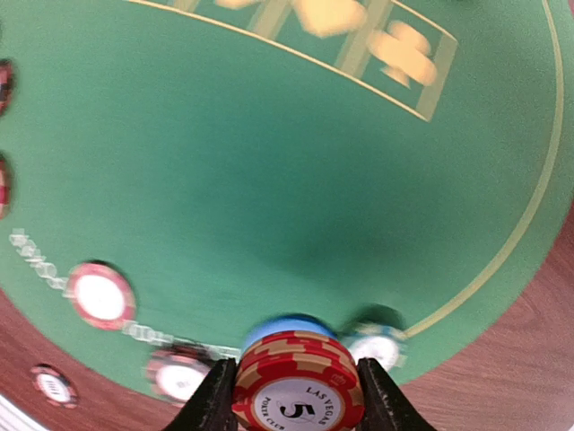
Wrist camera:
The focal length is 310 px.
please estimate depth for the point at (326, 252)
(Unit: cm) 14.5 centimeters
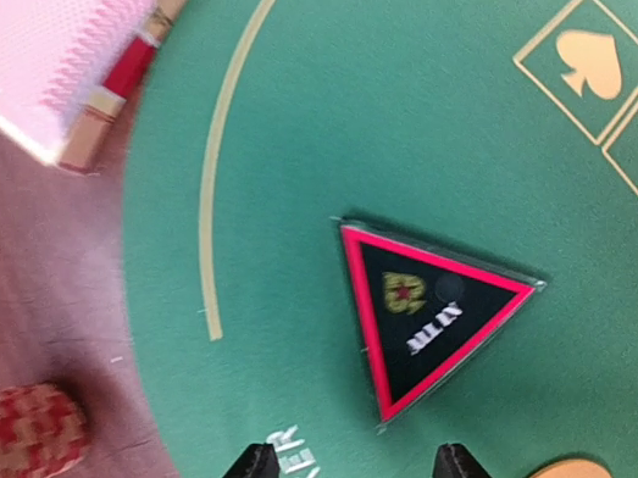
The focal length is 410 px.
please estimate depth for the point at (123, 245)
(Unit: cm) 14.3 centimeters
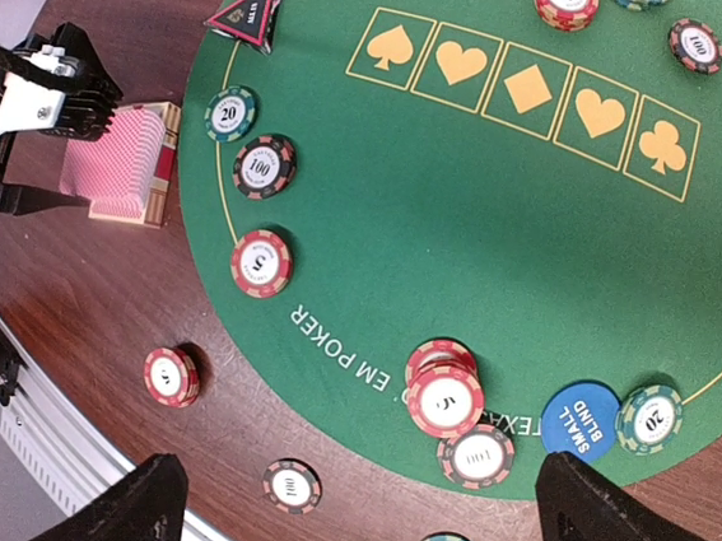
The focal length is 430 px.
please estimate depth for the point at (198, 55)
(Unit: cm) 29.0 centimeters
